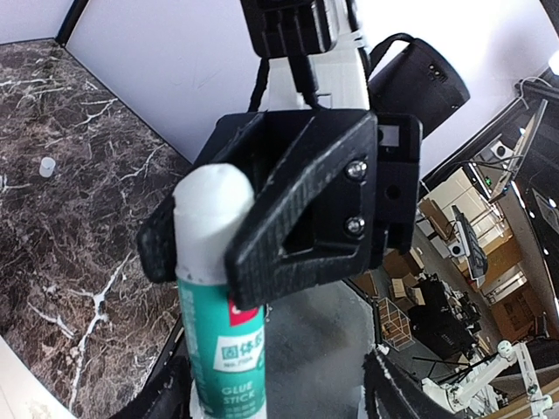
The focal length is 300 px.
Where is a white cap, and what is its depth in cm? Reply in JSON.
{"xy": [214, 196], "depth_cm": 6.8}
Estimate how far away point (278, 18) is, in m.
0.10
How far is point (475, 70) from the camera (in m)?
0.53
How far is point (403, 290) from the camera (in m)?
3.16
